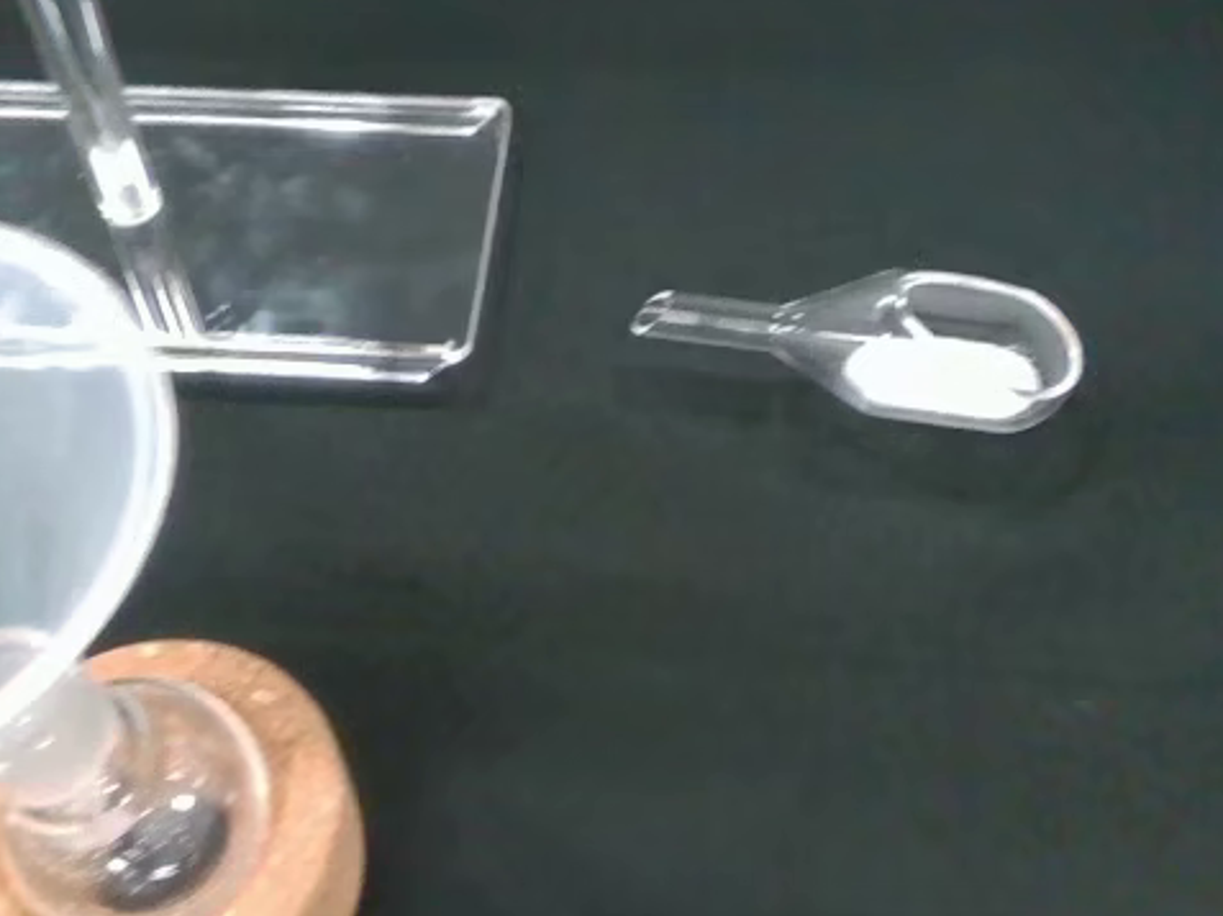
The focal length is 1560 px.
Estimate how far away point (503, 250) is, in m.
0.43
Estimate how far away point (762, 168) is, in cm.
43.8
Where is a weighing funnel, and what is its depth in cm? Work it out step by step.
Pixel: (911, 350)
Endpoints: (639, 309), (1082, 368)
Size in pixels = √((1082 - 639)² + (368 - 309)²) = 447 px
Actual size ≈ 10.8 cm
Distance = focal length · actual size / size in pixels = 1560 · 10.8 / 447 = 37.7 cm
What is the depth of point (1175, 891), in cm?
31.6
